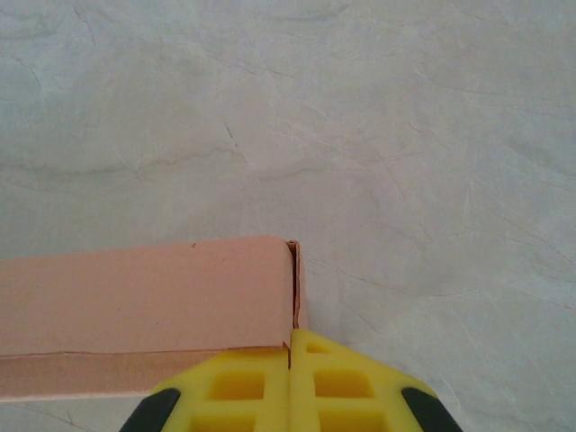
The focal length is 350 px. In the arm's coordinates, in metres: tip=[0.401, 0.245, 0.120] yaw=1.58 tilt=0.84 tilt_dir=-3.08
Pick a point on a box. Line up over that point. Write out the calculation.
Box: pixel (104, 323)
Going straight down, the gripper lands at: (301, 355)
Offset right in the image ≈ -0.049 m
Offset up in the image ≈ 0.006 m
Image right, in the arm's axes = (cos(yaw), sin(yaw)) = (cos(1.58), sin(1.58)) = (-0.009, 1.000)
Image up, in the arm's axes = (-sin(yaw), cos(yaw)) = (-1.000, -0.009)
Move = offset right × image right + offset up × image up = -0.049 × (-0.009, 1.000) + 0.006 × (-1.000, -0.009) = (-0.006, -0.049) m
Goal = tip + move = (0.401, 0.245) + (-0.006, -0.049) = (0.395, 0.196) m
Distance to move = √((-0.006)² + (-0.049)²) = 0.049 m
Lined up before the move (within 0.02 m)? 0.049 ≥ 0.02, so no
